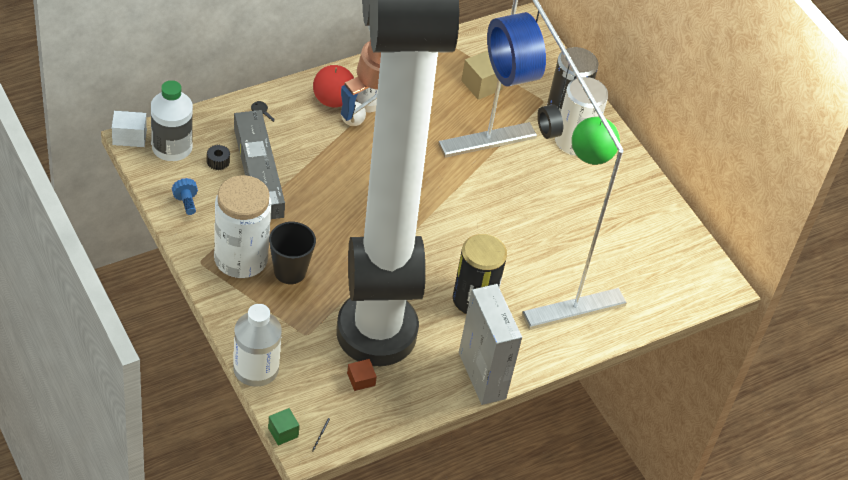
depth at the bolt @ (185, 193): 260 centimetres
range the block @ (283, 426) to the bolt @ (185, 193): 44 centimetres
estimated depth of the box @ (259, 156): 264 centimetres
